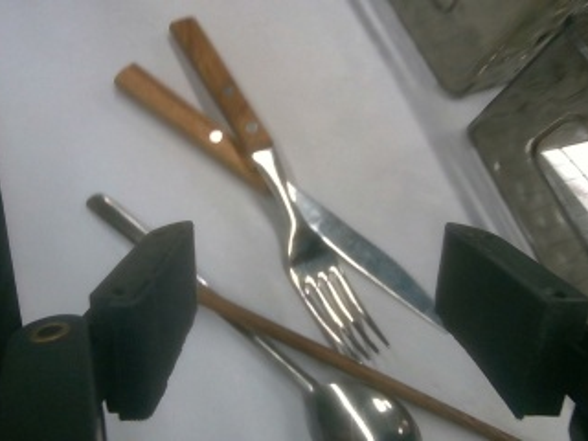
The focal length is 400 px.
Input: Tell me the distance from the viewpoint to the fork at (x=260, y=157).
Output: About 19cm
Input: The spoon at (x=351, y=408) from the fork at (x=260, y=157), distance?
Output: About 12cm
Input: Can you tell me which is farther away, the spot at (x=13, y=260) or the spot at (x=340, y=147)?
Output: The spot at (x=340, y=147)
